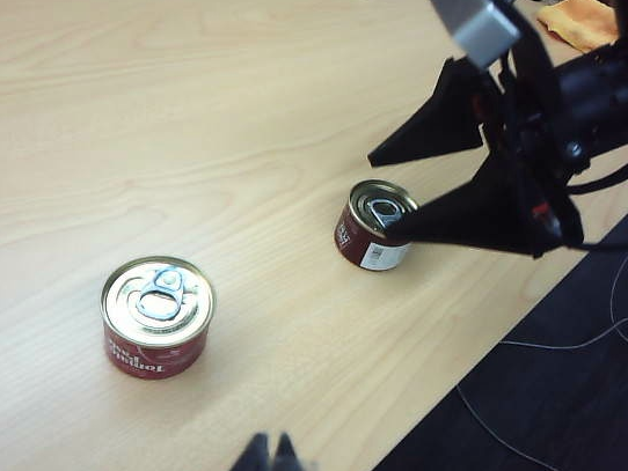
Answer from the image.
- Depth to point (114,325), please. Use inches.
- 9.8 in
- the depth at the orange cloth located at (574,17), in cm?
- 75.6 cm
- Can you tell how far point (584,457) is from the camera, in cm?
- 116.2 cm
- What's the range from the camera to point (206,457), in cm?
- 25.6 cm
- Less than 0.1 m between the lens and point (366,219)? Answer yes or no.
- no
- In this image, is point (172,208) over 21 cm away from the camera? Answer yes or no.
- yes
